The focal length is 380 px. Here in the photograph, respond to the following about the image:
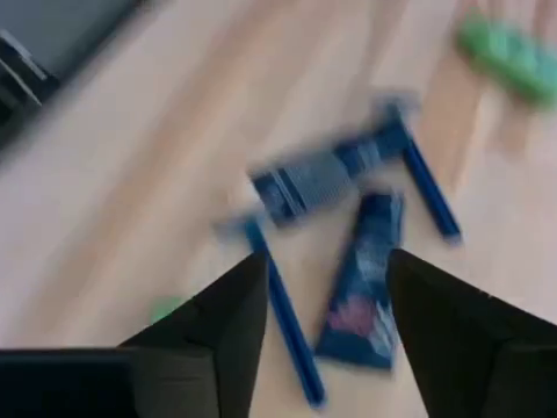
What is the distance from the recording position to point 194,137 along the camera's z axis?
0.866 feet

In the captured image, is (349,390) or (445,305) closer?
(445,305)

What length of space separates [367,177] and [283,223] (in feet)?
0.224

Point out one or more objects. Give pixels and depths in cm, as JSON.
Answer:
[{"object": "razor", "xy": [284, 331], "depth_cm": 20.7}, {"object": "tube", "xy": [356, 292], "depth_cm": 21.2}]

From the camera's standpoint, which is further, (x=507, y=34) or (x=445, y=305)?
(x=507, y=34)

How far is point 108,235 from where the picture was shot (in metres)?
0.232

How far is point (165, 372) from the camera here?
0.042 metres

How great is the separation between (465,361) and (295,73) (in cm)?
26.5

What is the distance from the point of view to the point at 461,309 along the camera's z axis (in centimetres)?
6.8

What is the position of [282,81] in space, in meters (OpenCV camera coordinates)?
(0.003, -0.098, 0.290)

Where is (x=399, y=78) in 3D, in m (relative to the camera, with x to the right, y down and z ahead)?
(0.098, -0.105, 0.298)

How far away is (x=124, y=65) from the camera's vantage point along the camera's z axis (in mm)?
288

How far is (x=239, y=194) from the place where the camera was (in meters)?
0.247

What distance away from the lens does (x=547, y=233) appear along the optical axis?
0.807ft

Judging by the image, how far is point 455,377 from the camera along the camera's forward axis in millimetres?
70

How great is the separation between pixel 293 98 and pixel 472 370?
0.811ft

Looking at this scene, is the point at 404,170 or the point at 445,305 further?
the point at 404,170

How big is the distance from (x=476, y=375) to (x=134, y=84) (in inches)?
11.21
